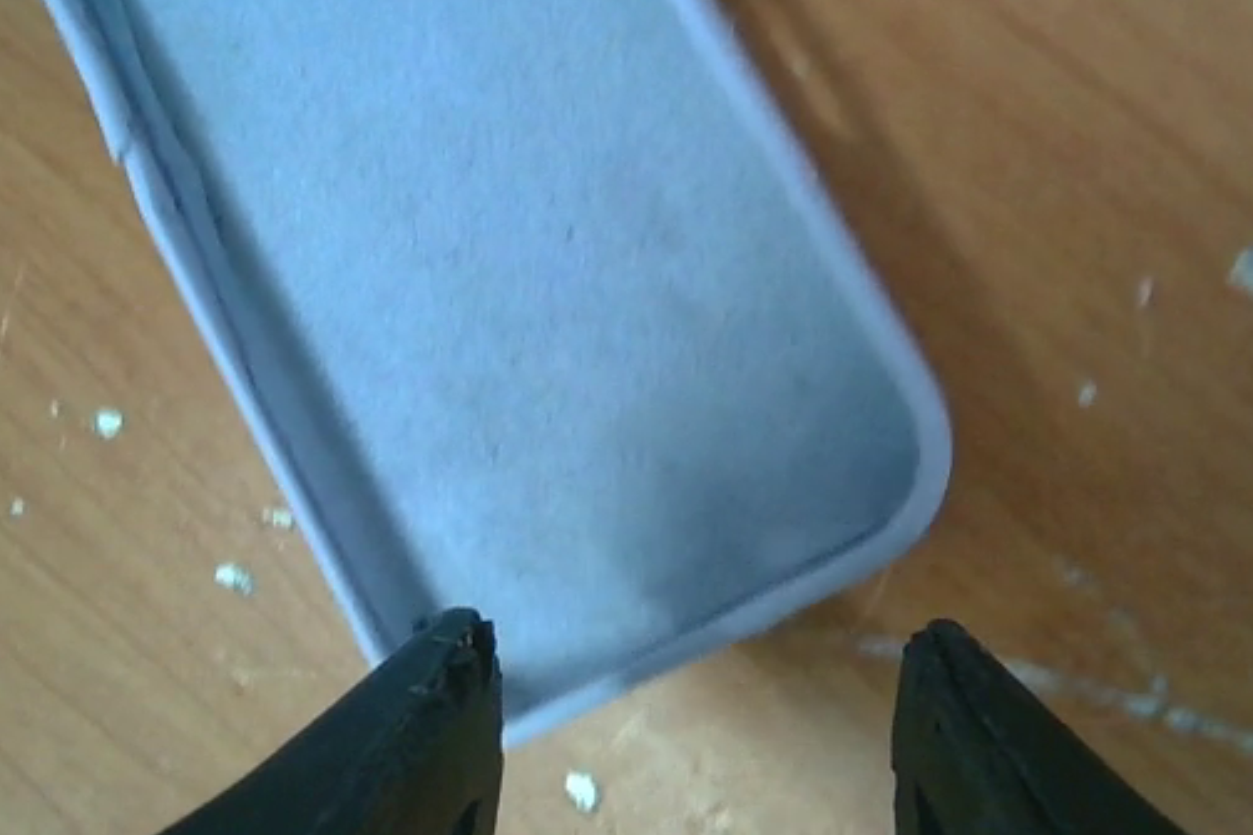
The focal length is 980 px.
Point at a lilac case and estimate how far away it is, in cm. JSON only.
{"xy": [573, 369], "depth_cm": 12.0}
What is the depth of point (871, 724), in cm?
11.5
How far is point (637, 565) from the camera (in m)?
0.12
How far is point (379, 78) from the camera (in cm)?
12.5
